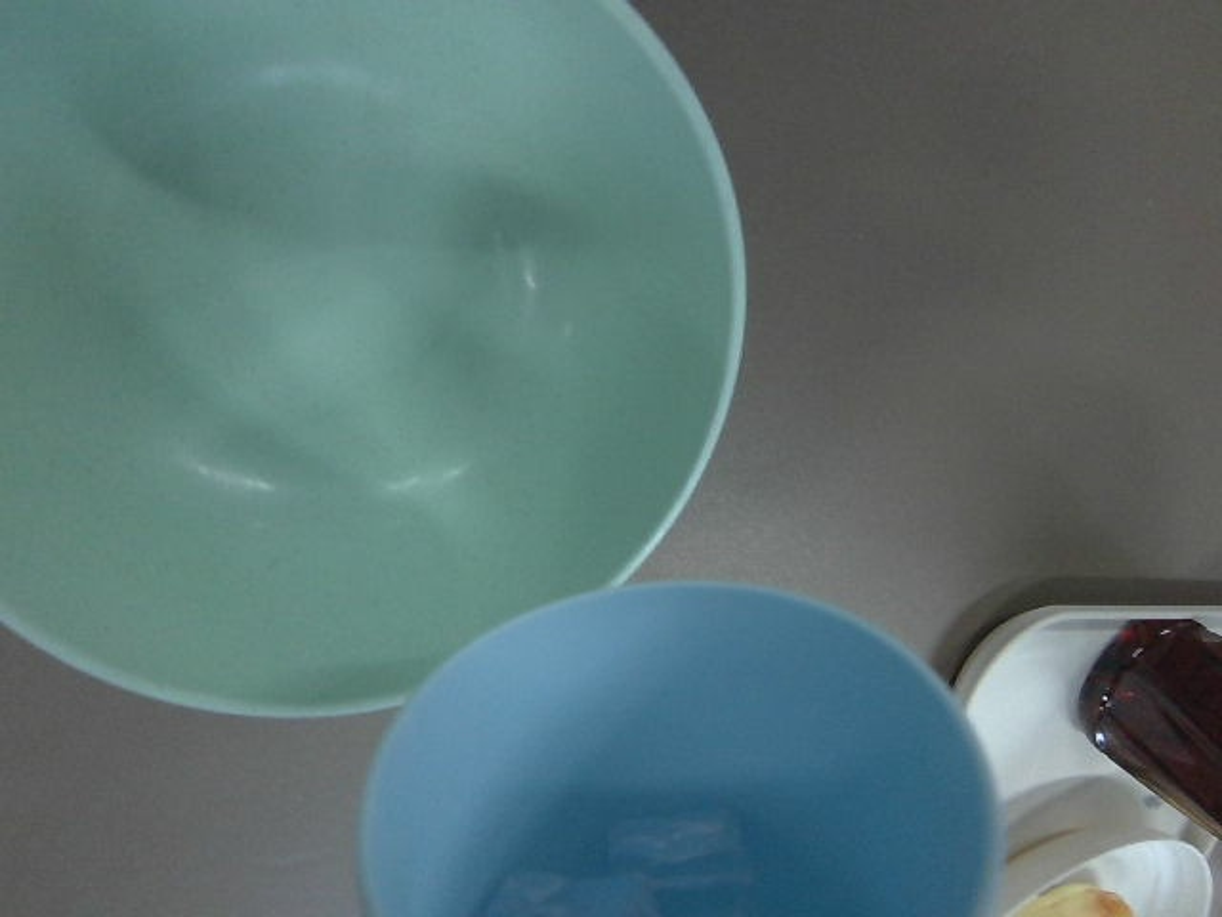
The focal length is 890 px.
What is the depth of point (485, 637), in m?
0.141
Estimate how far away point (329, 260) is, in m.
0.183
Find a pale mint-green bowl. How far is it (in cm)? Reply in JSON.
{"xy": [371, 277], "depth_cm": 18.7}
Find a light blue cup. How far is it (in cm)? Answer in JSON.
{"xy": [613, 705], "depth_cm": 15.5}
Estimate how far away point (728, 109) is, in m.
0.206
